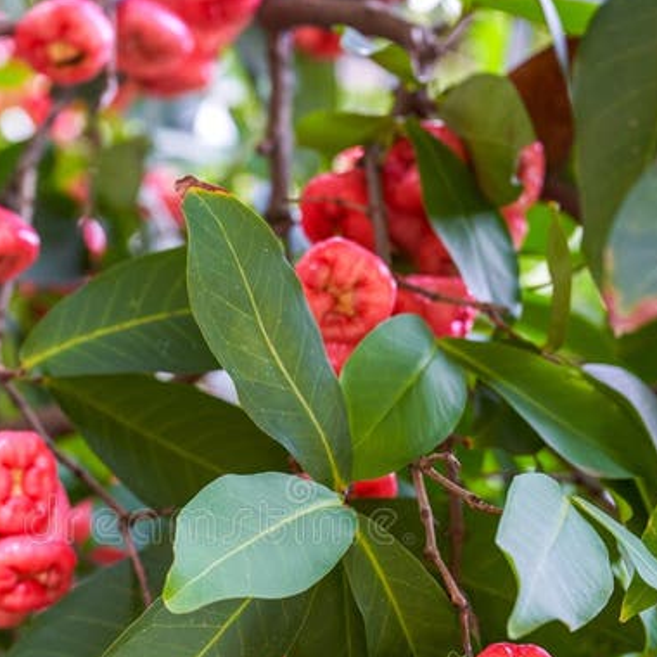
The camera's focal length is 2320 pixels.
<question>Let's figure out how wide the twig at (441, 564) is. Measure in millimeters. Reply in plain English.</question>
<answer>Side to side, the width of the twig at (441, 564) is about 5 mm.</answer>
